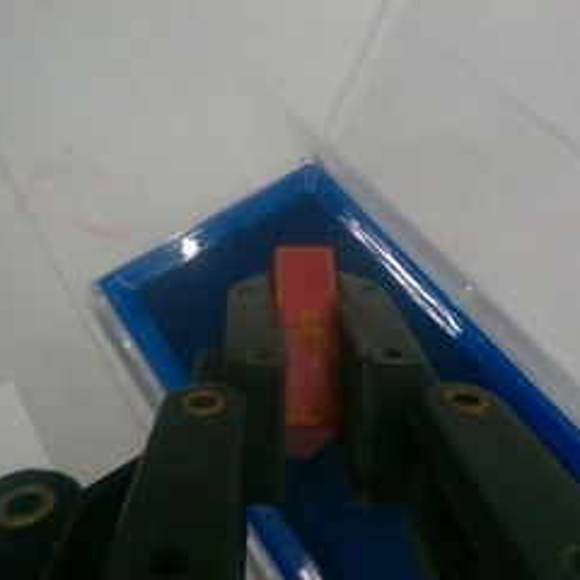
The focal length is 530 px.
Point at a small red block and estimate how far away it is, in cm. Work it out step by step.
Location: (308, 346)
Edge pixels: (302, 248), (317, 450)
Size in pixels = √((317 - 302)² + (450 - 248)²) = 203 px
True size ≈ 3.9 cm
Depth = focal length × true size / size in pixels = 530 × 3.9 / 203 = 10.2 cm
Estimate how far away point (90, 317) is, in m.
0.17
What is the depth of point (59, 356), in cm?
16.3
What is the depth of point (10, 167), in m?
0.20
